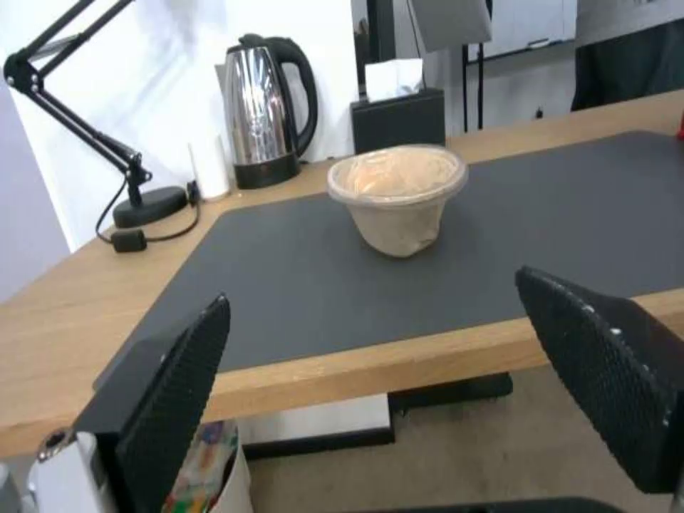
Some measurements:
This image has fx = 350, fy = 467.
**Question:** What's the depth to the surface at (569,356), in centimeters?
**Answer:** roughly 10.0 cm

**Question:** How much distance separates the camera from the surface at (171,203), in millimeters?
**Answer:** roughly 735 mm

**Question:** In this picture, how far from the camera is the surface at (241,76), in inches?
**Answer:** roughly 28.8 in

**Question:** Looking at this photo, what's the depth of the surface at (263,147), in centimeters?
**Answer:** roughly 77.5 cm

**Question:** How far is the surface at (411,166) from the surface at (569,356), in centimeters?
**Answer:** roughly 38.5 cm

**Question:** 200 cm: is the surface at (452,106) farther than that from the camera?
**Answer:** yes

